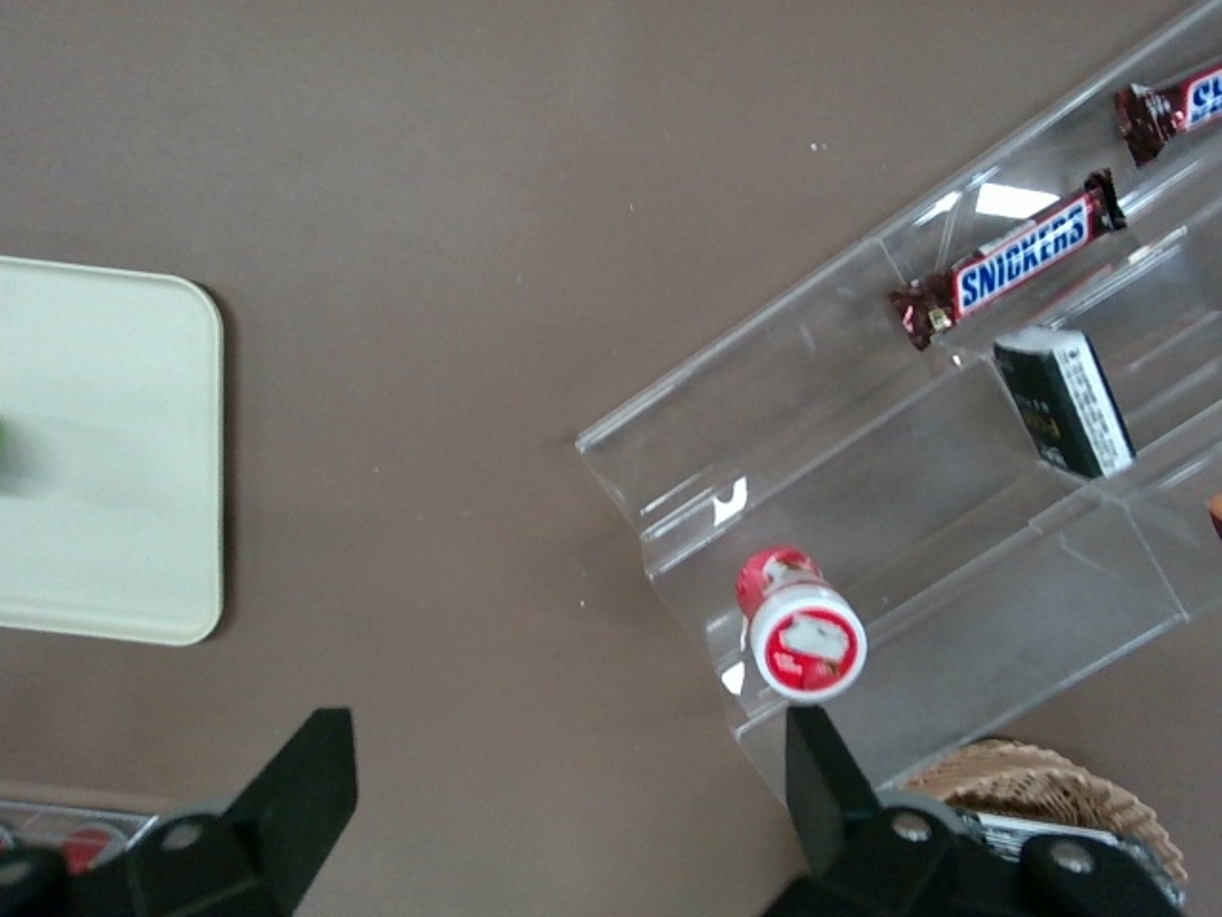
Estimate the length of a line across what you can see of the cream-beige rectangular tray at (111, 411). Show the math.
Real size ≈ 26.7 cm
Opposite edges: (111, 270), (111, 637)
Size in pixels = 637 - 270 = 367 px
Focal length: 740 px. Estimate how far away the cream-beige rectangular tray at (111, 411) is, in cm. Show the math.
Distance from the camera = focal length × real size / size in pixels = 740 × 26.7 / 367 = 53.8 cm
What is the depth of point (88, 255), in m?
0.490
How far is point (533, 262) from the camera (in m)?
0.488
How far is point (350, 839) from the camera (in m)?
0.580
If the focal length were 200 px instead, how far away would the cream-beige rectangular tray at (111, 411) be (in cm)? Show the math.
Distance from the camera = focal length × real size / size in pixels = 200 × 26.7 / 367 = 14.6 cm
